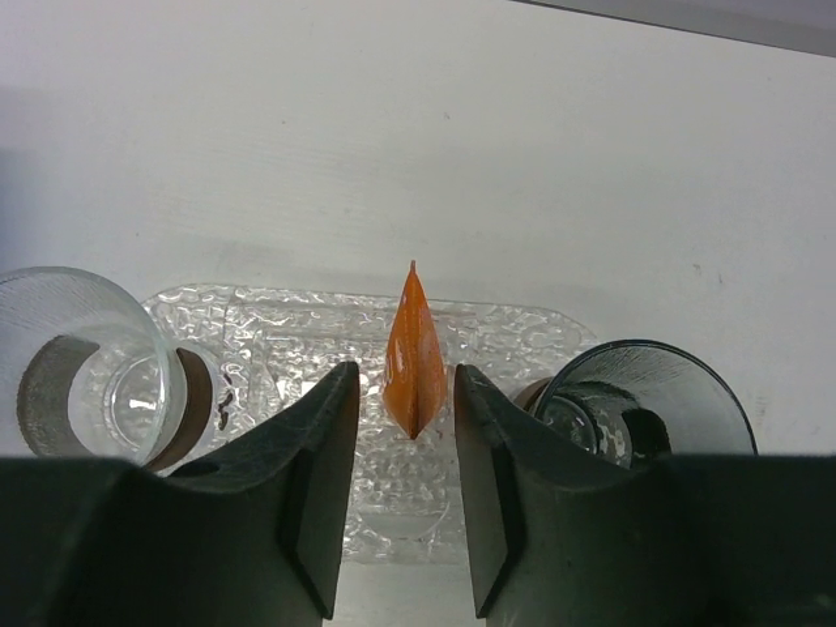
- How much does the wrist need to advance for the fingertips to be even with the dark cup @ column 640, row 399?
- ~0.031 metres
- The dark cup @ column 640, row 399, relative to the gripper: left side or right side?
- Right
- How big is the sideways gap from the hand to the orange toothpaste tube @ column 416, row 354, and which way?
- 0.003 metres right
